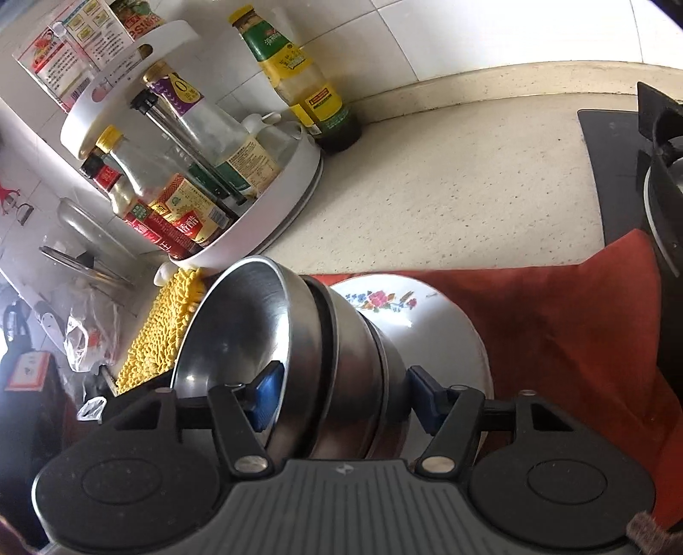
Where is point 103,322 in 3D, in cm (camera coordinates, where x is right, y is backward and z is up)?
(-49.9, -52.9, -6.0)

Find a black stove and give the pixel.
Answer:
(640, 170)

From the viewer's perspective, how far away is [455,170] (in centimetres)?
29.1

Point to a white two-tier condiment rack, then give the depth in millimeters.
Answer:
(255, 230), 375 millimeters

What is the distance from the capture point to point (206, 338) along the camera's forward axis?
0.172 m

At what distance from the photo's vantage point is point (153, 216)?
14.06 inches

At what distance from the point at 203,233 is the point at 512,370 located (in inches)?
14.23

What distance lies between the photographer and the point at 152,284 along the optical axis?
0.592 meters

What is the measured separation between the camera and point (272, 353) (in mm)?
177

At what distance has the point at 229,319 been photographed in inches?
6.83

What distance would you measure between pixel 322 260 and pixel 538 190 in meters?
0.219

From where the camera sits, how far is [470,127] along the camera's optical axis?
12.48 inches

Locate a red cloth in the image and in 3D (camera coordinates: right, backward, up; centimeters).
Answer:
[576, 324], at (13.6, -14.8, -1.7)

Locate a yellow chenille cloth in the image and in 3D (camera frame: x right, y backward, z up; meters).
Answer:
[162, 328], at (-0.275, -0.431, -0.053)

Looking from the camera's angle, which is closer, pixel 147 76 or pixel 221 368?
pixel 221 368

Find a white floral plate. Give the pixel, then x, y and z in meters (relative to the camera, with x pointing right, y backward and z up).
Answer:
(396, 303), at (0.037, -0.213, -0.006)

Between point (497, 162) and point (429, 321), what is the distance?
190mm

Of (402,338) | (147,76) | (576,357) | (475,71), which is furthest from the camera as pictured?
(475,71)

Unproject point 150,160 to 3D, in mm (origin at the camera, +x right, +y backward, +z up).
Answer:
(-224, -300, 157)

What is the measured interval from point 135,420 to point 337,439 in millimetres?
62

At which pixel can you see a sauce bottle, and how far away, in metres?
(307, 81), 0.354 metres

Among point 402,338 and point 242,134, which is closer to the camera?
point 402,338

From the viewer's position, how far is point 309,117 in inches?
15.52
